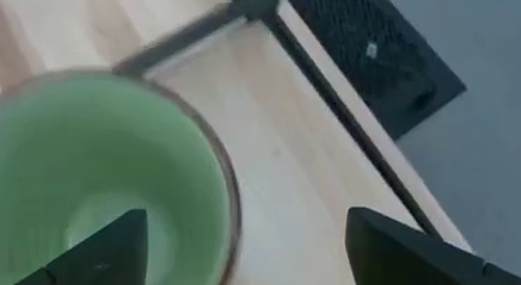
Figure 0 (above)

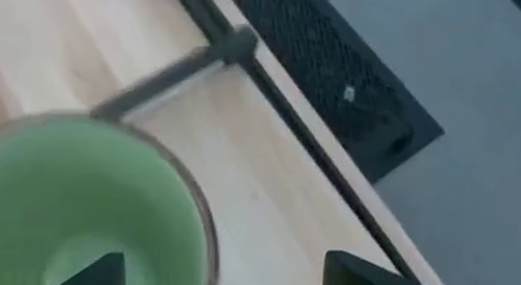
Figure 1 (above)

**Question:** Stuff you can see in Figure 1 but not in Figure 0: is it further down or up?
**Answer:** Up

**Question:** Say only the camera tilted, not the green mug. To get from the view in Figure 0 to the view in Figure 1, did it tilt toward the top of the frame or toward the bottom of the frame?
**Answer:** Toward the top of the frame

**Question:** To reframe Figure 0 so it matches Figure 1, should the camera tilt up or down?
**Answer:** Up

